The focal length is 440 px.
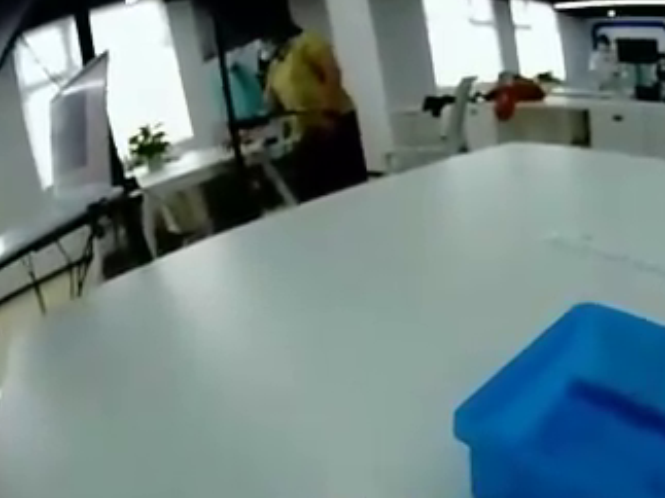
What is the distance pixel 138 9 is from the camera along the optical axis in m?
3.741

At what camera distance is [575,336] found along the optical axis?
20.2 centimetres

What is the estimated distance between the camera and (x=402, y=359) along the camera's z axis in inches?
11.30

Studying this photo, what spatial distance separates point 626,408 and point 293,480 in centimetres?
18.4

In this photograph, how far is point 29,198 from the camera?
365.9 centimetres

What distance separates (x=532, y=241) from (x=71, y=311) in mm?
585

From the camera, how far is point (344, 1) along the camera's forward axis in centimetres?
379.6

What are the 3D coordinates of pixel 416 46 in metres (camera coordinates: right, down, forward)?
(0.796, -2.060, 3.990)

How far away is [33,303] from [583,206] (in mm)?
4168

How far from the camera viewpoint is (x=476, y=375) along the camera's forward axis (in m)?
0.253

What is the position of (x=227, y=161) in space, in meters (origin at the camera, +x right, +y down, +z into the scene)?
(-0.495, -0.416, 1.985)

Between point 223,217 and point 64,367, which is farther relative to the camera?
point 223,217

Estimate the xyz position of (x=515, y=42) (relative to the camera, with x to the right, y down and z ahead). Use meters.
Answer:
(2.417, -2.929, 5.140)

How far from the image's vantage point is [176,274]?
1.810 ft

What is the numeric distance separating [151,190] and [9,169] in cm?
298.0

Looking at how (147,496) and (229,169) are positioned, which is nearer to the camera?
(147,496)

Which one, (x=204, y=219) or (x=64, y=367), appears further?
(x=204, y=219)

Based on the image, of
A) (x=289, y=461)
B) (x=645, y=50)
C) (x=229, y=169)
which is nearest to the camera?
(x=289, y=461)

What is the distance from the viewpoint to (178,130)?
14.181ft

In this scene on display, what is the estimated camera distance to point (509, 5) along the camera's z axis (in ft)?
16.486

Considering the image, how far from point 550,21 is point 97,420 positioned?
678.0 centimetres

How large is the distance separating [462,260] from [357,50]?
4.027 meters

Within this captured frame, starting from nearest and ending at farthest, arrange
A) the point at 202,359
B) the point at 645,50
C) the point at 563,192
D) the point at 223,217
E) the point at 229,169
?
1. the point at 202,359
2. the point at 563,192
3. the point at 229,169
4. the point at 223,217
5. the point at 645,50
